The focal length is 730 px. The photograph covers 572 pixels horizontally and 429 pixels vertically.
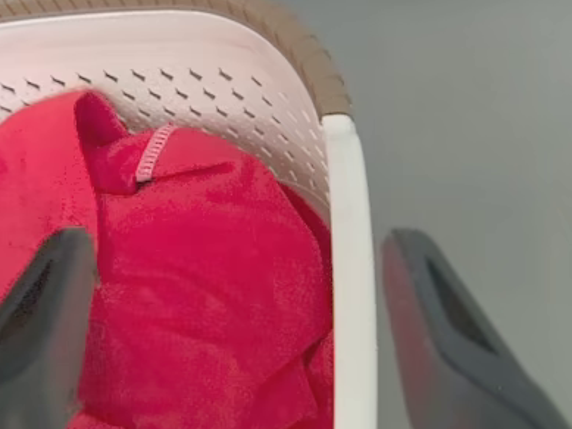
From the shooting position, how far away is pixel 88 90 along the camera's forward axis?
244mm

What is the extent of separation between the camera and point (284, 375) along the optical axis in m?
0.250

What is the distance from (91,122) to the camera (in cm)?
25.0

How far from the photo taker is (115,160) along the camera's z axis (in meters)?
0.251

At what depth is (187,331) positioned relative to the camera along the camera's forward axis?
0.250m

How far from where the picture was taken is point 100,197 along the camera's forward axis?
0.818 feet

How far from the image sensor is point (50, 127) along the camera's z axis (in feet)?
0.798

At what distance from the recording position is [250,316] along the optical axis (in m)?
0.247

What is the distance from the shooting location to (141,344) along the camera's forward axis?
25.1 centimetres
